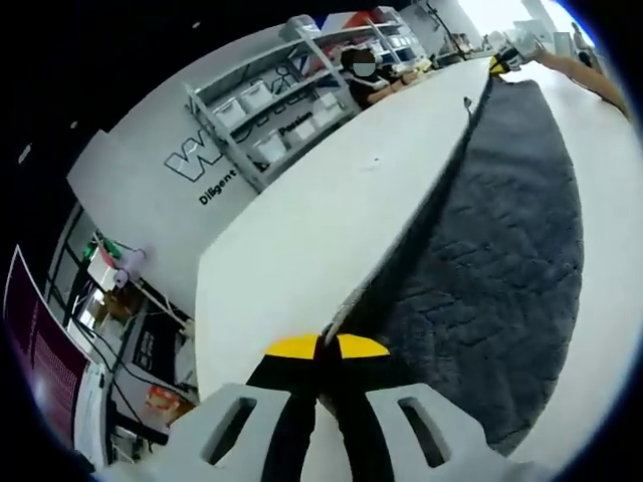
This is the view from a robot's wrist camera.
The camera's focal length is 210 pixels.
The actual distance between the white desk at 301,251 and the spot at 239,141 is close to 2.4 meters.
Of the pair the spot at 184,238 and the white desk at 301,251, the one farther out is the spot at 184,238.
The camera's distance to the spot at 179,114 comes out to 1.7 meters.
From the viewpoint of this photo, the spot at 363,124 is 0.7 meters away.
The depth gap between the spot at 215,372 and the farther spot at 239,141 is 1.9 meters.
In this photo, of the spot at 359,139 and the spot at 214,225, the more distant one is the spot at 214,225.
